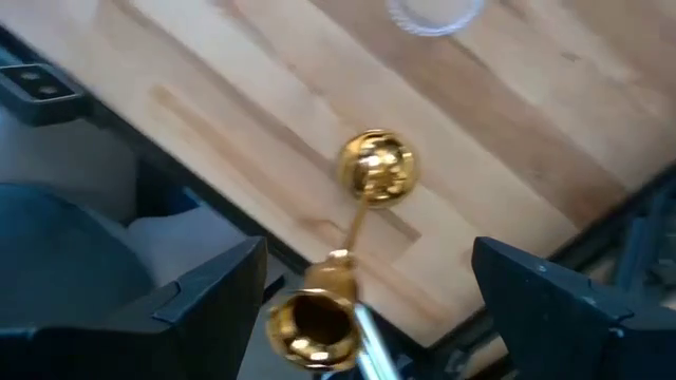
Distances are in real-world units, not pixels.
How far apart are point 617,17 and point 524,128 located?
8.8 cm

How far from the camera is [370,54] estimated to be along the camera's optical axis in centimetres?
26.3

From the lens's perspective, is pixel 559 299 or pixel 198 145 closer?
pixel 559 299

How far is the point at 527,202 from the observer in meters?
0.284

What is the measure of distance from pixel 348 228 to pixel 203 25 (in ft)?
0.695

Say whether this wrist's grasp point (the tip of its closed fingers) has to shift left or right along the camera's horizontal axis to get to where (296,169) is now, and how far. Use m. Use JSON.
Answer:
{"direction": "left", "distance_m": 0.055}

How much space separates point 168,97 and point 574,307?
332 millimetres

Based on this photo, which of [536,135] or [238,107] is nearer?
[536,135]

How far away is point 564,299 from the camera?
0.069 metres

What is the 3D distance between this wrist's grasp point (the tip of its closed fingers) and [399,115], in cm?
18.8

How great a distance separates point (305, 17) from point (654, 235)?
0.302 metres

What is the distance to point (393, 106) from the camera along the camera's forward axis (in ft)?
0.900

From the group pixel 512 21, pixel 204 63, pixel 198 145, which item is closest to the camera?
pixel 512 21

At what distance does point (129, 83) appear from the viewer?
1.010 feet

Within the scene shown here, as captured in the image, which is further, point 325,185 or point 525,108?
point 325,185

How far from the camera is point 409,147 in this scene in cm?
28.5

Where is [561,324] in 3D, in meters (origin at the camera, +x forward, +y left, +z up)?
(0.070, -0.044, -0.027)

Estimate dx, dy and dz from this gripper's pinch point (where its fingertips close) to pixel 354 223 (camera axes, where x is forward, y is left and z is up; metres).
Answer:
(0.204, 0.003, -0.010)

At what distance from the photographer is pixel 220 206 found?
0.337 meters

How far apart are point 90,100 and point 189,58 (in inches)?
4.39

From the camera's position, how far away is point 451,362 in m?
0.321

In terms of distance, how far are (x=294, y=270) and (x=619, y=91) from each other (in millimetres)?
312

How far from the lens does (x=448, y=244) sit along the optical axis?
1.023ft

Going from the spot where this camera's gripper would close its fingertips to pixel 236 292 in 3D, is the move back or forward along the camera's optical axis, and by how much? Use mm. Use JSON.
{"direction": "back", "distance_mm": 29}

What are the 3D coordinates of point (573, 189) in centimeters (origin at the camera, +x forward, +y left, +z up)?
(27.4, -18.3, 0.2)

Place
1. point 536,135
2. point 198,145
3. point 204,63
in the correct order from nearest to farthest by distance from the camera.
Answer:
point 536,135, point 204,63, point 198,145

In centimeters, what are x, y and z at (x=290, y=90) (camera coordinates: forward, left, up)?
(28.4, 4.5, 8.4)
